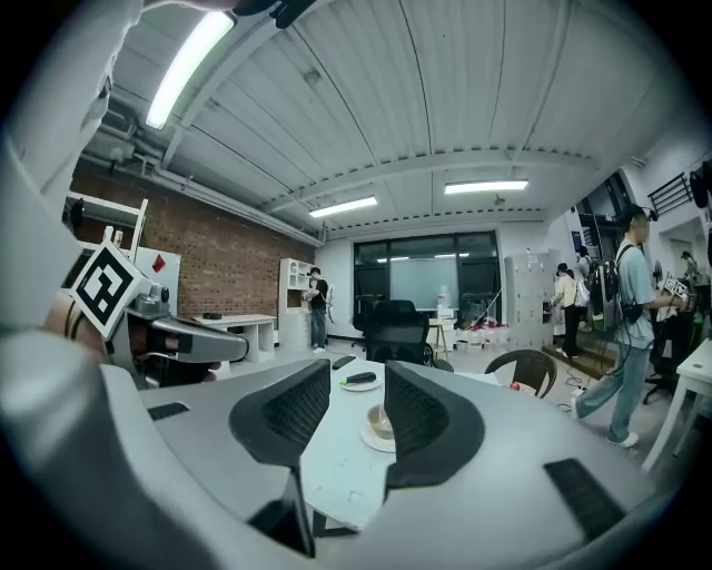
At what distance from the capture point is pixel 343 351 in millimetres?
3244

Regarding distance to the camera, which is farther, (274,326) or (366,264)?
(366,264)

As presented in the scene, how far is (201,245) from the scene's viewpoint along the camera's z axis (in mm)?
2133

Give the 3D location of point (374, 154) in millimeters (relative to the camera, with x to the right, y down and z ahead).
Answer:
(218, -1631, 1900)

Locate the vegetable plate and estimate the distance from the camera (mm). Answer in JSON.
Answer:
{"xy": [361, 381], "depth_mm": 643}

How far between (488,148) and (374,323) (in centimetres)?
249.7

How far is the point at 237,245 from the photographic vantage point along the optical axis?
273.9cm

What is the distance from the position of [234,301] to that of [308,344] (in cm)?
172.9

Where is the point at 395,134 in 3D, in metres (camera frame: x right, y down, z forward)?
(0.434, -1.669, 1.563)

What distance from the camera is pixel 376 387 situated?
23.92 inches

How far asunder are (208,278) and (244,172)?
1794 mm

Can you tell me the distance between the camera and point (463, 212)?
10.408 ft

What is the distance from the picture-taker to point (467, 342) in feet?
8.898

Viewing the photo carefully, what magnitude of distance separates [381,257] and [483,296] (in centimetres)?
262.3

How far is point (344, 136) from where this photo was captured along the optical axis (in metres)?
1.625

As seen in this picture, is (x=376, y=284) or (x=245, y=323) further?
(x=376, y=284)

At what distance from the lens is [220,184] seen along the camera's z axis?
7.241ft

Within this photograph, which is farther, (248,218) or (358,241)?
(358,241)
